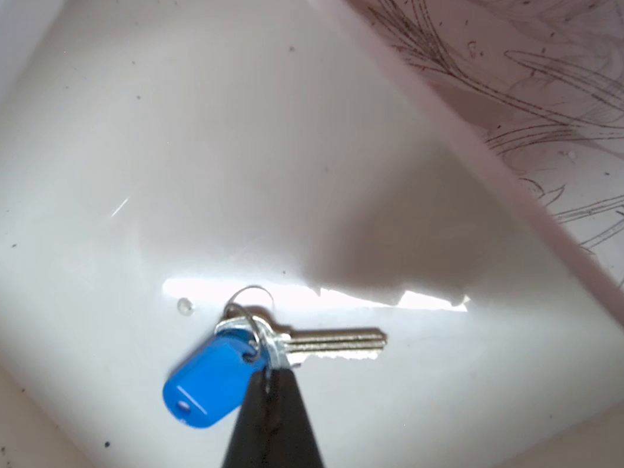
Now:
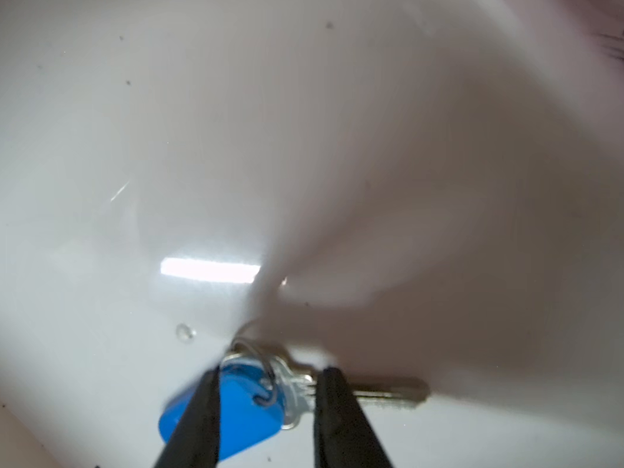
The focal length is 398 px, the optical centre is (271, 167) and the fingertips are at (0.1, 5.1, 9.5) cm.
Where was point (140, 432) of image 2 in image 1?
[147, 404]
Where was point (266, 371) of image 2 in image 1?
[254, 333]
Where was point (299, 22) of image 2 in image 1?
[270, 48]
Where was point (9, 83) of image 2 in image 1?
[41, 103]
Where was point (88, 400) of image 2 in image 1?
[100, 378]
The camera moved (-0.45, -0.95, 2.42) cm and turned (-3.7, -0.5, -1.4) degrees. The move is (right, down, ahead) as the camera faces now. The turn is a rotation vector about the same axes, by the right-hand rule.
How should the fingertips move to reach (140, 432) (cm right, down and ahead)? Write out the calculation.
In image 1: (147, 404)
Lens distortion: small
With the camera's turn undone = (147, 404) rotated by (3.7, 0.5, 1.4) degrees = (150, 367)
Disparity in y = 367 - 432 = -65 px
Pixels from centre = 367 - 167 = 200 px
Depth = (focal length * move down - pixels from centre * move ahead) / disparity = (398 * (-0.95) - 200 * 2.42) / (-65) = (-378.1 - 484) / (-65) = -862.1 / (-65) = 13.3 cm
Right of the camera: about -4.4 cm
Down from the camera: about 8.3 cm
Offset = (right, down, depth) - fingertips = (-4.4, 8.3, 13.3) - (0.1, 5.1, 9.5) = (-4.5, 3.2, 3.8) cm
Between the fingers? no
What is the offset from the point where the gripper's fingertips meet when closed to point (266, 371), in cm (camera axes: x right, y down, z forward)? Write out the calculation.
In image 1: (254, 333)
Lens distortion: small
With the camera's turn undone = (254, 333) rotated by (3.7, 0.5, 1.4) degrees = (254, 303)
Disparity in y = 303 - 371 = -68 px
Pixels from centre = 303 - 167 = 136 px
Depth = (focal length * move down - pixels from centre * move ahead) / disparity = (398 * (-0.95) - 136 * 2.42) / (-68) = (-378.1 - 329.12) / (-68) = -707.22 / (-68) = 10.4 cm
Right of the camera: about -0.1 cm
Down from the camera: about 5.0 cm
Offset = (right, down, depth) - fingertips = (-0.1, 5.0, 10.4) - (0.1, 5.1, 9.5) = (-0.2, -0.1, 0.9) cm
Between the fingers? maybe
